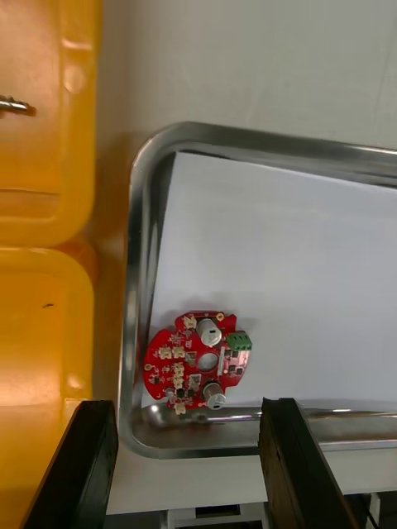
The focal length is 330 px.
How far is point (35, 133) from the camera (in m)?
0.209
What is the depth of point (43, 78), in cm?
20.1
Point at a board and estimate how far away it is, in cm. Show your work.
Pixel: (199, 372)
Opposite edges: (167, 407), (224, 313)
Apparent size = √((224 - 167)² + (407 - 313)²) = 110 px
True size ≈ 9.4 cm
Distance = focal length × true size / apparent size = 330 × 9.4 / 110 = 28.2 cm
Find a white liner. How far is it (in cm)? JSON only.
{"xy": [289, 264], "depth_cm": 26.4}
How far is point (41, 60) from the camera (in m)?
0.199
